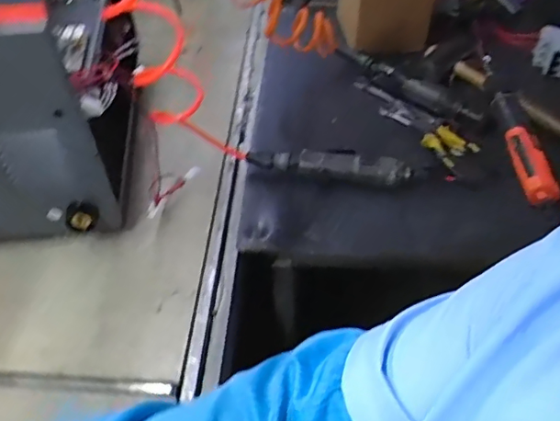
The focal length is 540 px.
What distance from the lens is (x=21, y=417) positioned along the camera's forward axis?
57.6 cm

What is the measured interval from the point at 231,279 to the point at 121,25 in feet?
1.498

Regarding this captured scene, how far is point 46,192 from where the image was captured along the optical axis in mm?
644

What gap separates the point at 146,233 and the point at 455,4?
69.4cm

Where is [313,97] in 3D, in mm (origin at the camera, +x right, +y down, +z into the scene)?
(54, -182, 871)

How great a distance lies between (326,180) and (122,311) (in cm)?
31.6

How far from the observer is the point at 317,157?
0.747 m

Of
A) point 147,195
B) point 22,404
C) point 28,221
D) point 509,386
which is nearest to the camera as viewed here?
point 509,386

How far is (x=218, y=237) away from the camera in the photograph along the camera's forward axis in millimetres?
719

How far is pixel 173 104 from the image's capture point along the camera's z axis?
0.902 meters

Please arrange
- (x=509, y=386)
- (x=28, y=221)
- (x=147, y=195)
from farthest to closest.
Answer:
(x=147, y=195), (x=28, y=221), (x=509, y=386)

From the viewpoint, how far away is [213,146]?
0.765 meters

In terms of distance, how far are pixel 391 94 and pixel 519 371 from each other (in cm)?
66.6

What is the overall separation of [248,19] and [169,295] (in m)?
0.632

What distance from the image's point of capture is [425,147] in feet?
2.598

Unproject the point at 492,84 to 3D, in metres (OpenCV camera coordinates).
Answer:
(0.314, -0.186, 0.796)

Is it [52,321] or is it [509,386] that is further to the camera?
[52,321]

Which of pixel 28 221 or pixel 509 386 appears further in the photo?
pixel 28 221

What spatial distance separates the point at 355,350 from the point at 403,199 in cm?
38.5

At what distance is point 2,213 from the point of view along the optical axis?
66.1cm

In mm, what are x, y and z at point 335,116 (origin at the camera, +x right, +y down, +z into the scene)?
(89, -151, 863)

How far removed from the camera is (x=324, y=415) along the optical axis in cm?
34.6
